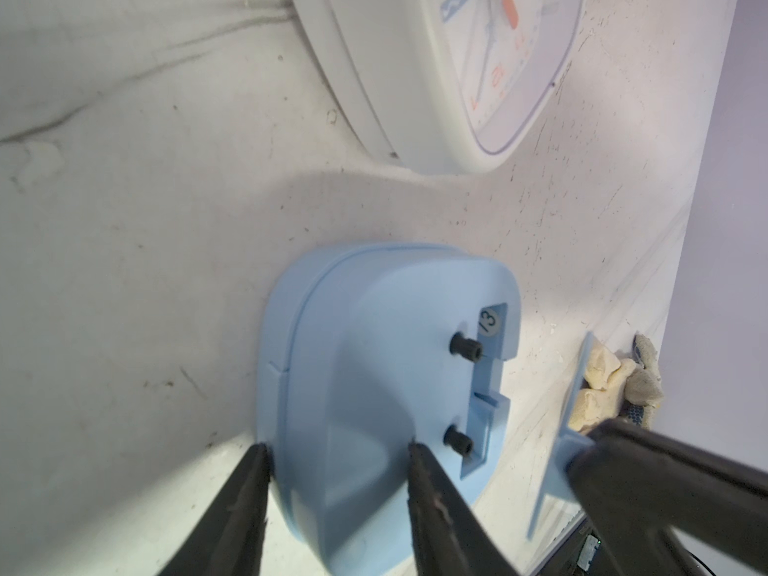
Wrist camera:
Input: In which direction and by how much should the end effector translate sideways to align with the white clock, in inches? Return JSON. Use signs: + is right.
Output: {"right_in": 0.9}
Input: In the gripper frame, where vertically is the white clock compared with the gripper's line of pointing, in inches? Return JSON. Positive means up.
Output: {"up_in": 3.7}
Input: the depth at the white clock, in inches? Return JSON.
Output: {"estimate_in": 2.9}
